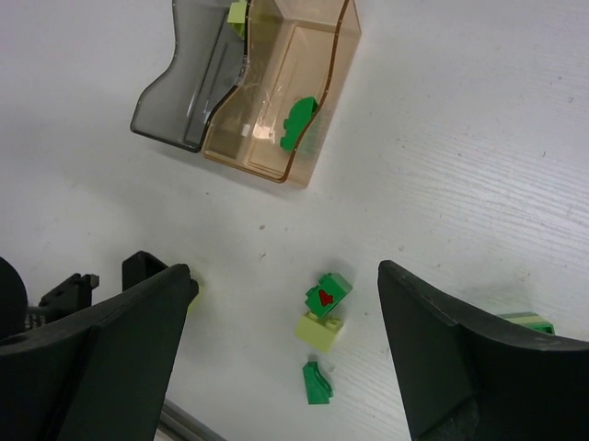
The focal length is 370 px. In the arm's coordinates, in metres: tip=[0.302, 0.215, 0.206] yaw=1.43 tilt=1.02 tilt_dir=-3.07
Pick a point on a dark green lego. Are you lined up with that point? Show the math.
Dark green lego: at (332, 289)
Spot straight below the gripper: (358, 266)
Offset right in the picture ~ -0.016 m
Offset up in the picture ~ -0.018 m
Picture right, in the arm's axes = (cos(yaw), sin(yaw)) = (cos(1.43), sin(1.43)) = (0.140, 0.990)
Picture up, in the arm's axes = (-sin(yaw), cos(yaw)) = (-0.990, 0.140)
Move = offset right * picture right + offset up * picture up = -0.016 * (0.140, 0.990) + (-0.018) * (-0.990, 0.140) = (0.016, -0.018) m
New position = tip + move = (0.302, 0.215) + (0.016, -0.018) = (0.318, 0.197) m
Distance to move = sqrt(0.016**2 + (-0.018)**2) = 0.024 m
Lined up (within 0.02 m)? 0.024 >= 0.02, so no
